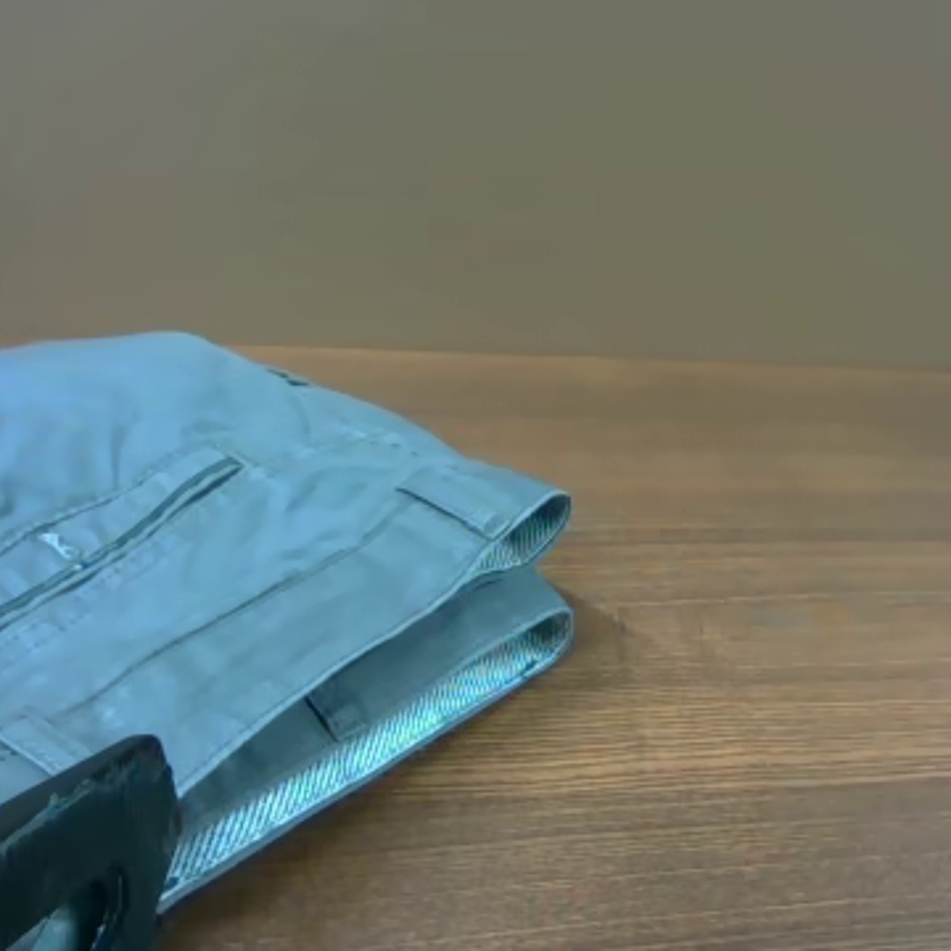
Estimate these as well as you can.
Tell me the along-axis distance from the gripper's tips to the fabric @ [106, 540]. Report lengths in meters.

Approx. 0.178 meters.

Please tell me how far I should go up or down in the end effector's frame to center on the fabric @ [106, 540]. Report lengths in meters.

Down 0.074 meters.

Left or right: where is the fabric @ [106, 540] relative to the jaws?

left

